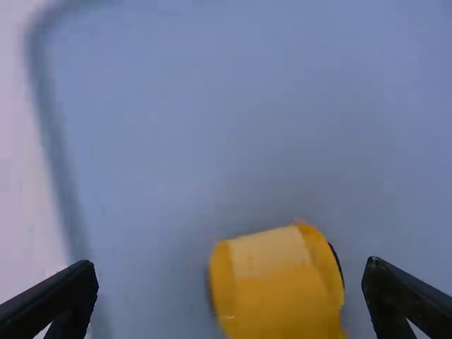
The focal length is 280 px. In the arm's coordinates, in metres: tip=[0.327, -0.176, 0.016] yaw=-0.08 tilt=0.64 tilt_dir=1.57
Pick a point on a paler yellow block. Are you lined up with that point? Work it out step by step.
Paler yellow block: at (277, 287)
Going straight down, the gripper lands at: (232, 264)
Error right in the picture ≈ 0.019 m
Error up in the picture ≈ -0.008 m
Picture right, in the arm's axes = (cos(yaw), sin(yaw)) = (cos(-0.08), sin(-0.08)) = (0.997, -0.080)
Picture up, in the arm's axes = (-sin(yaw), cos(yaw)) = (0.080, 0.997)
Move = error right × picture right + error up × picture up = 0.019 × (0.997, -0.080) + (-0.008) × (0.080, 0.997) = (0.018, -0.009) m
Target = tip + move = (0.327, -0.176) + (0.018, -0.009) = (0.345, -0.185) m
Length of the move = √(0.018² + (-0.009)²) = 0.02012 m
Lined up (within 0.02 m)? 0.02012 ≥ 0.02, so no
